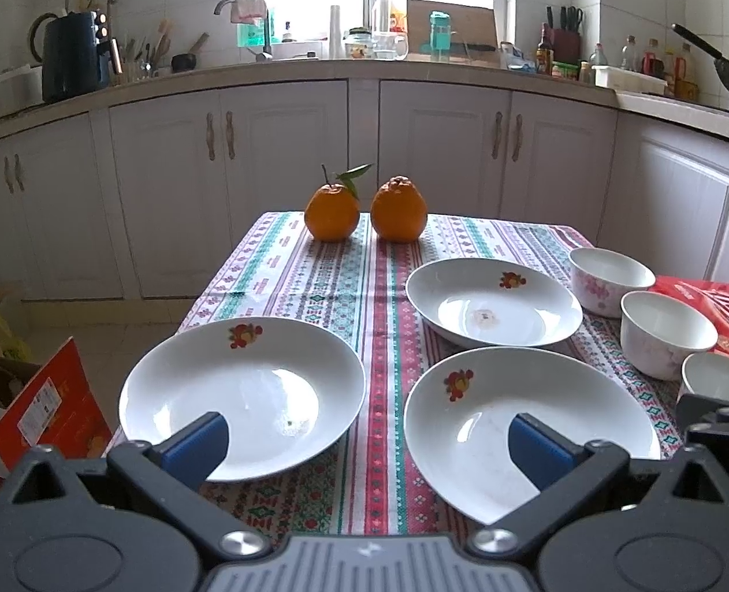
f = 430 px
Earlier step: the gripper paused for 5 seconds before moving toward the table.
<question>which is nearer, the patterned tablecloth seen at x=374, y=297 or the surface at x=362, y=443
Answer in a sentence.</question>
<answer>Comparing the patterned tablecloth seen at x=374, y=297 with the surface at x=362, y=443, the nearer to the camera is the surface at x=362, y=443.</answer>
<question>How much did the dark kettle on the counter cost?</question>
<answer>I can't tell what the kettle cost from the photo.</answer>
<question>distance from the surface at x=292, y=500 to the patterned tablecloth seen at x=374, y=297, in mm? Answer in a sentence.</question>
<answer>The straight-line distance between the surface at x=292, y=500 and the patterned tablecloth seen at x=374, y=297 is 267 millimeters.</answer>
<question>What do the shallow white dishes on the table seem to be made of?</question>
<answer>They seem to be made of glazed ceramic or porcelain.</answer>
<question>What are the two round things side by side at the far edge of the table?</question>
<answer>They are two orange citrus fruits.</answer>
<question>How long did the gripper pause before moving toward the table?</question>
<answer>The gripper paused for 5 seconds.</answer>
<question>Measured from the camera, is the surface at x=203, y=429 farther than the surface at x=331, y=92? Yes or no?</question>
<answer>No.</answer>
